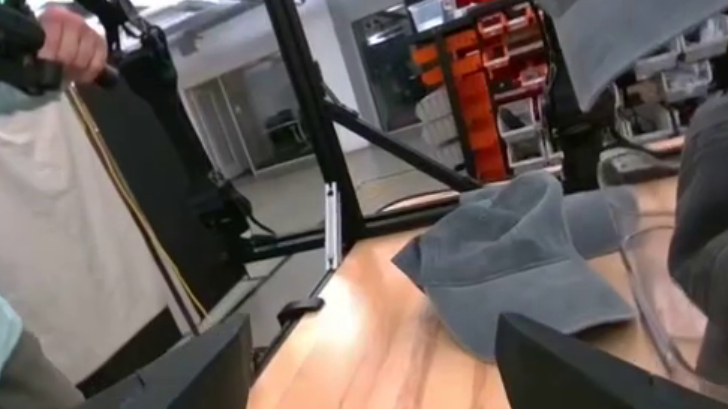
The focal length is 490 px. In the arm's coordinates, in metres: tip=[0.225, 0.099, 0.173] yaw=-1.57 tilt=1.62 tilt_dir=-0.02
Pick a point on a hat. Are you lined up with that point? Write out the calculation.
Hat: at (493, 262)
Where the gripper would land if it went straight down: below the image
Offset right in the image ≈ 0.100 m
Offset up in the image ≈ 0.311 m
Image right, in the arm's axes = (cos(yaw), sin(yaw)) = (cos(-1.57), sin(-1.57)) = (0.001, -1.000)
Image up, in the arm's axes = (-sin(yaw), cos(yaw)) = (1.000, 0.001)
Move = offset right × image right + offset up × image up = 0.100 × (0.001, -1.000) + 0.311 × (1.000, 0.001) = (0.311, -0.100) m
Goal = tip + move = (0.225, 0.099) + (0.311, -0.100) = (0.536, -0.001) m
Distance to move = √(0.311² + (-0.100)²) = 0.327 m
Lined up (within 0.02 m)? 0.327 ≥ 0.02, so no
